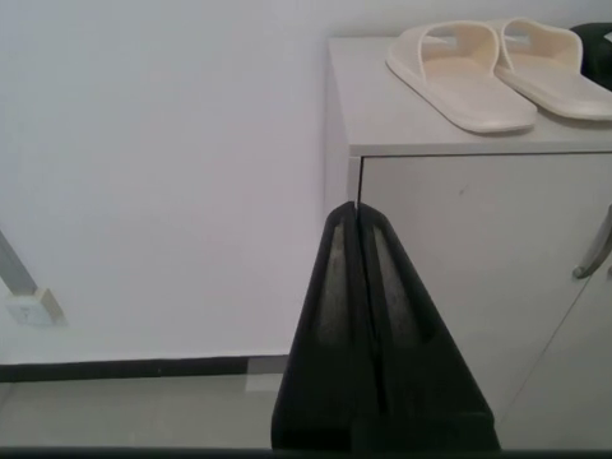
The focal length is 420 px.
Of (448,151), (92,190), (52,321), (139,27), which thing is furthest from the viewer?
(52,321)

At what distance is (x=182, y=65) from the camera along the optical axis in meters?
0.514

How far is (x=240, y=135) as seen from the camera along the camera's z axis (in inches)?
22.40

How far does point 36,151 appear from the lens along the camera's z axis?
22.56 inches

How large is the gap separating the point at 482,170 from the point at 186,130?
40.0 centimetres

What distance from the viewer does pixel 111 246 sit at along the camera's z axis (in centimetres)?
67.6

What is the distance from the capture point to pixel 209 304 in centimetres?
76.7

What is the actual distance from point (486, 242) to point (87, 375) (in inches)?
33.79

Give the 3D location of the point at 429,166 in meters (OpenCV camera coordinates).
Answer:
(0.088, -0.045, 0.295)

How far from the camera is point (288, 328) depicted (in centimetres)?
79.7

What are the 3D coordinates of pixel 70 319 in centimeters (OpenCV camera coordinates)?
(-43.6, 16.7, 78.0)

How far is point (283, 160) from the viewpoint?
59.0 centimetres

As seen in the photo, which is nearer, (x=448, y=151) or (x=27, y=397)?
(x=448, y=151)

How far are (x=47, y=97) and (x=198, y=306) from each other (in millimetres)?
410

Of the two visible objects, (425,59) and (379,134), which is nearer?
(379,134)

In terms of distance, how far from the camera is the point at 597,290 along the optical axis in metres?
0.398

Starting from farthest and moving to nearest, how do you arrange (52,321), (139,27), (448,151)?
1. (52,321)
2. (139,27)
3. (448,151)

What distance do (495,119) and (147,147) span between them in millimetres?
455

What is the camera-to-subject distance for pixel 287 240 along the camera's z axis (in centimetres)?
67.7

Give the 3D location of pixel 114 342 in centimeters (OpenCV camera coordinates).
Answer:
(-37.9, 22.3, 82.7)

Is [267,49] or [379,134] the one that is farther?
[267,49]

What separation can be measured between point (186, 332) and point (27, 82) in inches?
19.43

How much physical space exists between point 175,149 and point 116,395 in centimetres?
57.9
